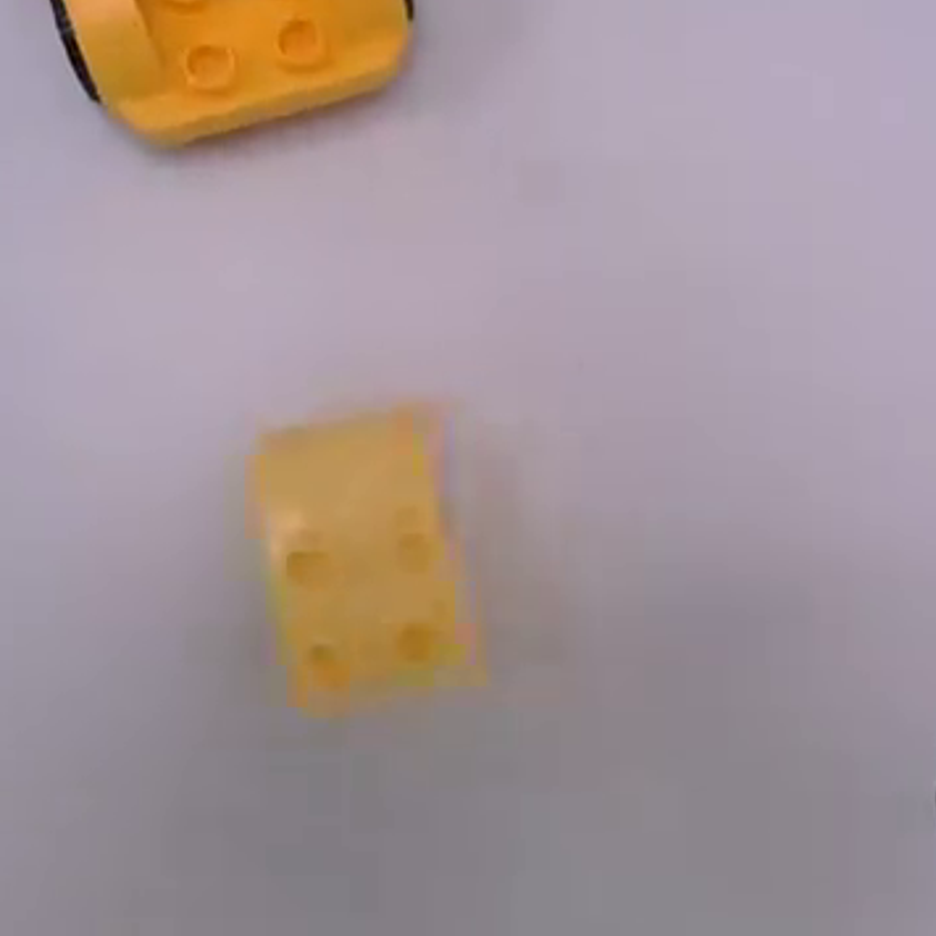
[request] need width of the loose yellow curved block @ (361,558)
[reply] 32 mm.
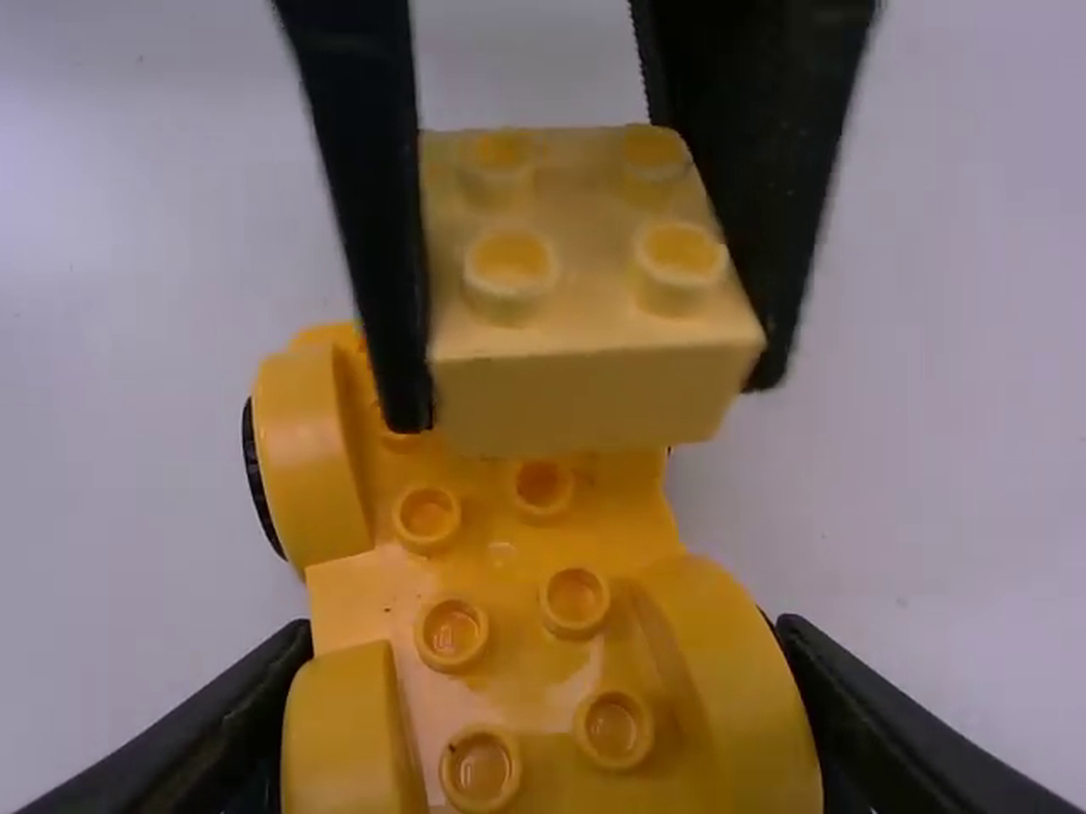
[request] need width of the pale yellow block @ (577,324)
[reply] 30 mm.
